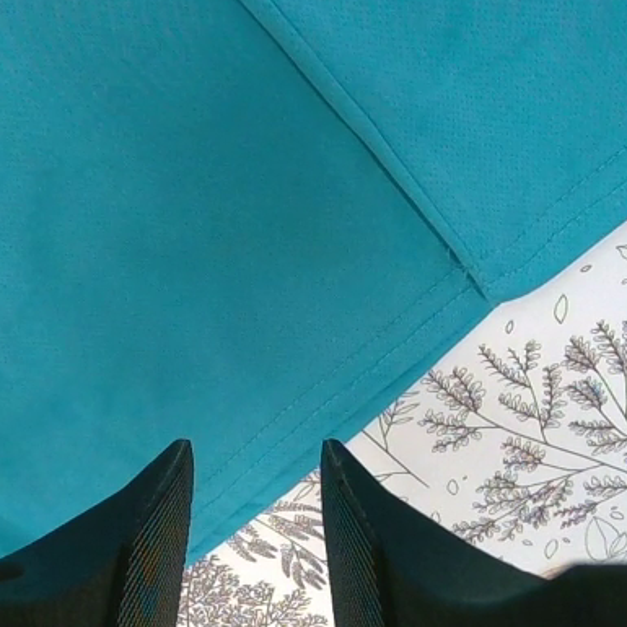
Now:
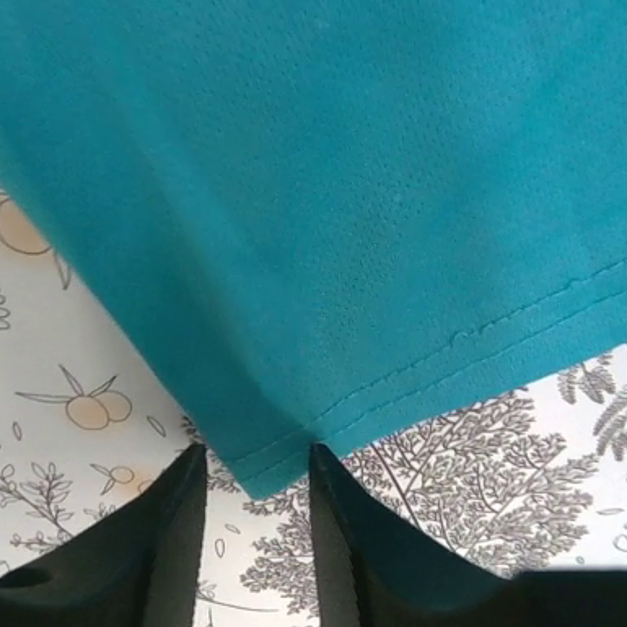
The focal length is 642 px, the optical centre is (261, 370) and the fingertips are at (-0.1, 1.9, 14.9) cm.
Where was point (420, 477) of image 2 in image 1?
[192, 623]
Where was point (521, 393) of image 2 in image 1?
[217, 561]
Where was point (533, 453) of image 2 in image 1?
[255, 595]
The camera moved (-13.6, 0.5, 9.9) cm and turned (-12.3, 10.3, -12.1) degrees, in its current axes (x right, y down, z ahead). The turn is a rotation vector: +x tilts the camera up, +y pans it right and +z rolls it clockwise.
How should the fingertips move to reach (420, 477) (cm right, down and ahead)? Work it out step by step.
In image 1: (192, 623)
Lens distortion: small
Corrected for the turn = (192, 623) rotated by (12.3, -10.3, 12.1) degrees = (42, 450)
Disparity in x = 42 - 420 = -378 px
Pixels from centre = 42 - 261 = -219 px
Depth = (focal length · move right - pixels from centre · move ahead) / disparity = (642 · (-13.6) - (-219) · 9.9) / (-378) = (-8731.2 - (-2168.1)) / (-378) = -6563.1 / (-378) = 17.4 cm
Right of the camera = (x - centre x) · depth / focal length = (420 - 261) · 17.4 / 642 = 4.3 cm
Down from the camera = (y - centre y) · depth / focal length = (477 - 370) · 17.4 / 642 = 2.9 cm
Offset = (right, down, depth) - fingertips = (4.3, 2.9, 17.4) - (-0.1, 1.9, 14.9) = (4.4, 1.0, 2.5) cm
Between the fingers? no
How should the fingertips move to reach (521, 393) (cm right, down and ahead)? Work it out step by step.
In image 1: (217, 561)
Lens distortion: small
Corrected for the turn = (217, 561) rotated by (12.3, -10.3, 12.1) degrees = (78, 397)
Disparity in x = 78 - 521 = -443 px
Pixels from centre = 78 - 261 = -183 px
Depth = (focal length · move right - pixels from centre · move ahead) / disparity = (642 · (-13.6) - (-183) · 9.9) / (-443) = (-8731.2 - (-1811.7)) / (-443) = -6919.5 / (-443) = 15.6 cm
Right of the camera = (x - centre x) · depth / focal length = (521 - 261) · 15.6 / 642 = 6.3 cm
Down from the camera = (y - centre y) · depth / focal length = (393 - 370) · 15.6 / 642 = 0.6 cm
Offset = (right, down, depth) - fingertips = (6.3, 0.6, 15.6) - (-0.1, 1.9, 14.9) = (6.4, -1.3, 0.7) cm
Between the fingers? no
